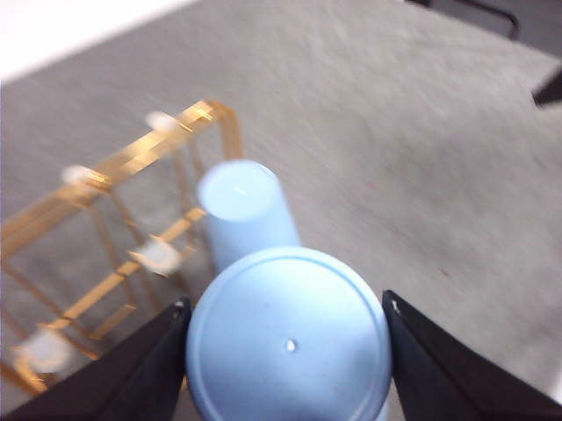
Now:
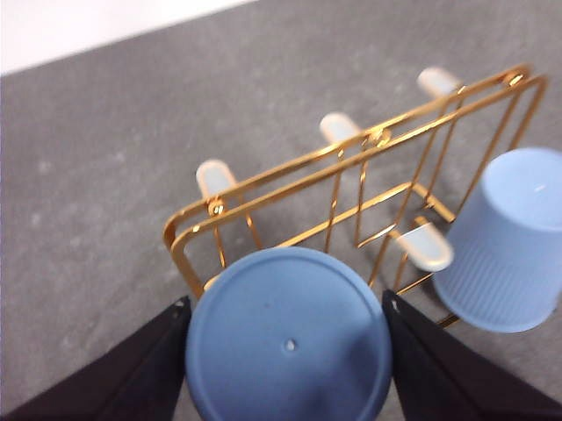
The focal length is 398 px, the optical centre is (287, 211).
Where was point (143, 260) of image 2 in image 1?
out of view
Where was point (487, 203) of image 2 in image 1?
[206, 211]
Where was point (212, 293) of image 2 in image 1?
moved
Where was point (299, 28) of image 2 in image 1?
[82, 92]
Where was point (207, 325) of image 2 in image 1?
moved
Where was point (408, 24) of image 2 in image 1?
[183, 74]
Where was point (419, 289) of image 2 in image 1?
hidden
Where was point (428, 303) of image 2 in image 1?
hidden
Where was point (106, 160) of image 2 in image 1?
out of view
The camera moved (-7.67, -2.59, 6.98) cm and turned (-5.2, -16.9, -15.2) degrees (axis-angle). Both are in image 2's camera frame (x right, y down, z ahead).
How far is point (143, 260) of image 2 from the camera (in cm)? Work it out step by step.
Same point in image 1: out of view, so can't triangulate
Estimated depth ≈ 36.3 cm
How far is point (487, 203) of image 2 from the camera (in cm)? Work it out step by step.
Same point in image 1: (206, 211)
Lens distortion: small
Corrected for the turn = (206, 211) rotated by (5.2, 16.9, 15.2) degrees = (331, 170)
Disparity in x = 331 - 487 = -156 px
Pixels from centre = 331 - 287 = 44 px
Depth = (focal length × move right - pixels from centre × move ahead) / disparity = (398 × (-7.67) - 44 × 6.98) / (-156) = (-3052.66 - 307.12) / (-156) = -3359.78 / (-156) = 21.5 cm
